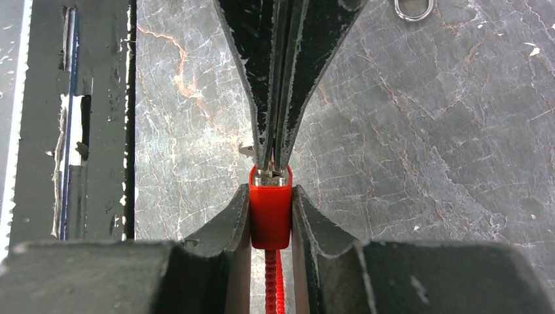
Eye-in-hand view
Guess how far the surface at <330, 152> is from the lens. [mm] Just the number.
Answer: 222
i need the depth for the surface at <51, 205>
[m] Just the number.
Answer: 0.252
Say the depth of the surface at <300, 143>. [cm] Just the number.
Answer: 22.7
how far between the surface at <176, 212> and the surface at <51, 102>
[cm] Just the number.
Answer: 17.4
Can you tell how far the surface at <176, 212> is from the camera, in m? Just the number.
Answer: 0.234
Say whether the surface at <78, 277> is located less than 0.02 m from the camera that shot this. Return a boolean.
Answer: false
